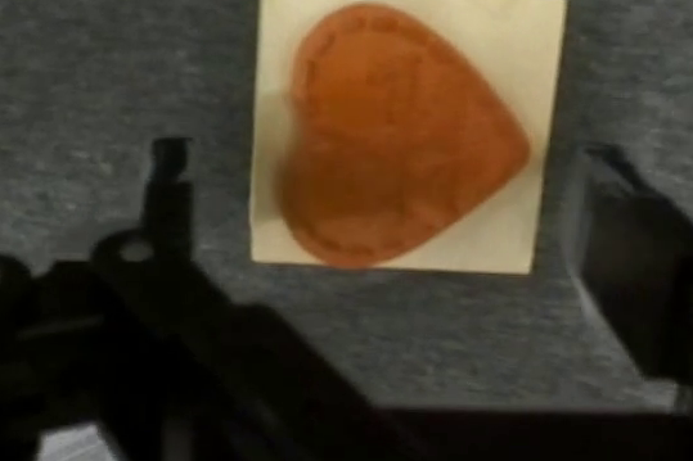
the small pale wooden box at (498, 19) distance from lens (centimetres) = 16.3
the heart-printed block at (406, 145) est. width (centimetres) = 4.2
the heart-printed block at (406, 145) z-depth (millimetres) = 167
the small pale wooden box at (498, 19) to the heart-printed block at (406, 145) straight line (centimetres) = 2.7
